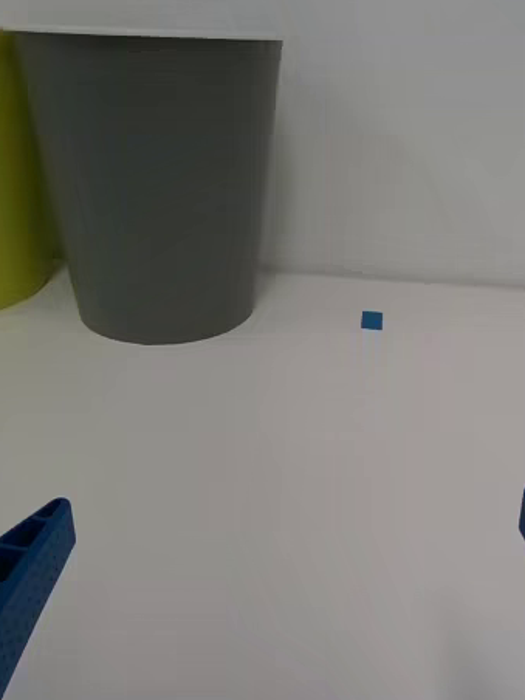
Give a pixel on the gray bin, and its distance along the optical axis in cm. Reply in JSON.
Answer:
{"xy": [161, 194], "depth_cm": 43.2}

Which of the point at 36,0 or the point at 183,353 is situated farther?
the point at 36,0

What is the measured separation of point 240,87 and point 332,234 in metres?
0.238

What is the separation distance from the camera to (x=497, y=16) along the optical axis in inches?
20.10

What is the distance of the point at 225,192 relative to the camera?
451 mm

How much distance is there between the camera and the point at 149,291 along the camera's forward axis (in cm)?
47.3

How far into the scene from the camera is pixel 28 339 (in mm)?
502

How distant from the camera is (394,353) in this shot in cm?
49.0

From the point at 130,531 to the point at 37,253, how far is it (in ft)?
1.173

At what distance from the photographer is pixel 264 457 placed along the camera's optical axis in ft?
1.213

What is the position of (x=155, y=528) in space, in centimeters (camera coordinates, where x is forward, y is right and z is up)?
(31.7, -5.4, -9.2)

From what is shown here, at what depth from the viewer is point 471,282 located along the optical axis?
63.3cm

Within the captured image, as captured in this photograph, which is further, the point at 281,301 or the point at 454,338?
the point at 281,301

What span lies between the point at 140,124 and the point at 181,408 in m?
0.190

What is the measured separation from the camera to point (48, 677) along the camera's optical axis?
0.245 meters

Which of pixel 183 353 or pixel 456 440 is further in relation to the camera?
pixel 183 353

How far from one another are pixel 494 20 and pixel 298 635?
517mm

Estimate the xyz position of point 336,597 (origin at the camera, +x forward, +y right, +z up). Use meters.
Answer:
(0.279, 0.034, -0.113)
